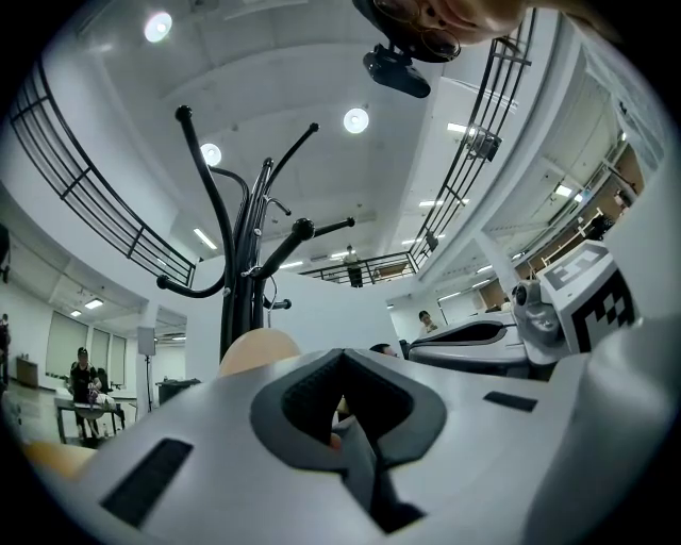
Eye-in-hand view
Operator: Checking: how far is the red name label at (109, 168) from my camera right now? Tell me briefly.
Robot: I can't see the red name label here.
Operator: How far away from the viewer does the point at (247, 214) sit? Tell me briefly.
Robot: 0.25 metres, roughly.
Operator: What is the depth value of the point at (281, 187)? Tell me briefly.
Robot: About 4.22 metres.
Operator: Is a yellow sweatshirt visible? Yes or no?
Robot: no
